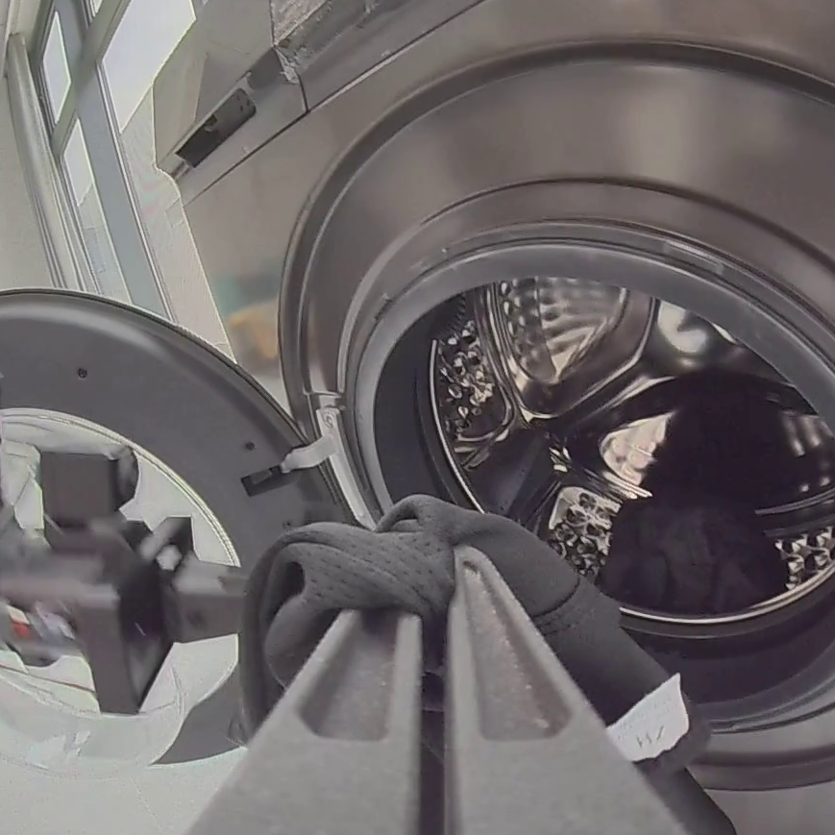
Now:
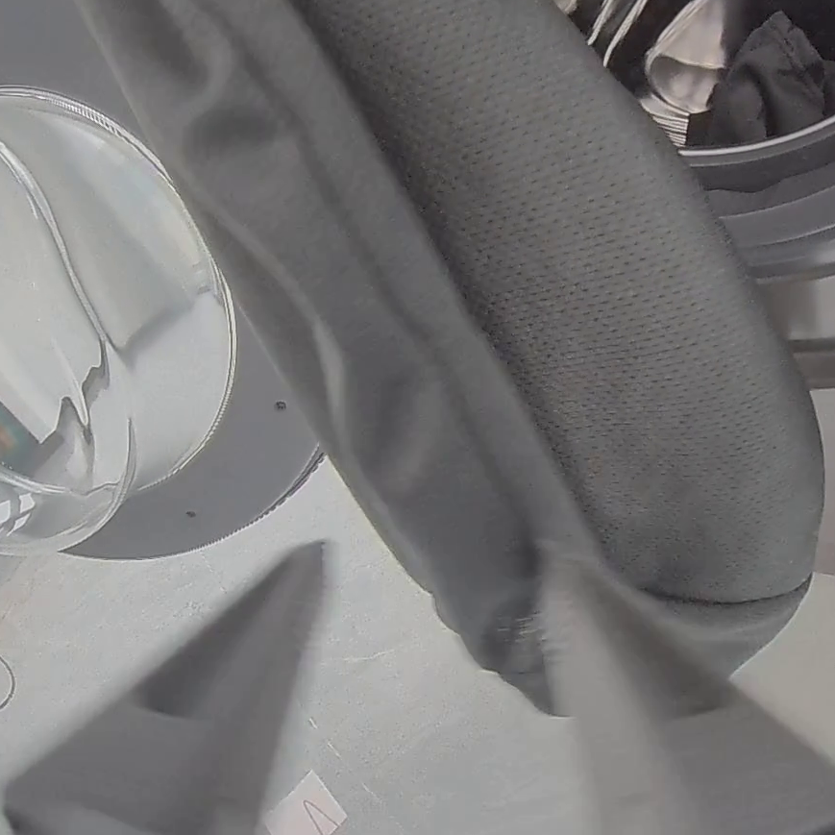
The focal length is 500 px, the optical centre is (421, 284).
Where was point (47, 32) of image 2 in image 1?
[148, 403]
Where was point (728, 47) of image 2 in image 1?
[669, 453]
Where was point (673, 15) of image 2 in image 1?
[632, 421]
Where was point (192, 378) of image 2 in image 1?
[202, 671]
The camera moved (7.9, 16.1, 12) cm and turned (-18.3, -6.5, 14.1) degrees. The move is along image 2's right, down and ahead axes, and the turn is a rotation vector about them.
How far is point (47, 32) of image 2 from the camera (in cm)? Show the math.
Same point in image 1: (148, 403)
Lens distortion: too large to triangulate
Depth ≈ 22.7 cm
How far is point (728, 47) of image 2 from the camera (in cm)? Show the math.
Same point in image 1: (669, 453)
Lens distortion: too large to triangulate
Depth ≈ 38.0 cm
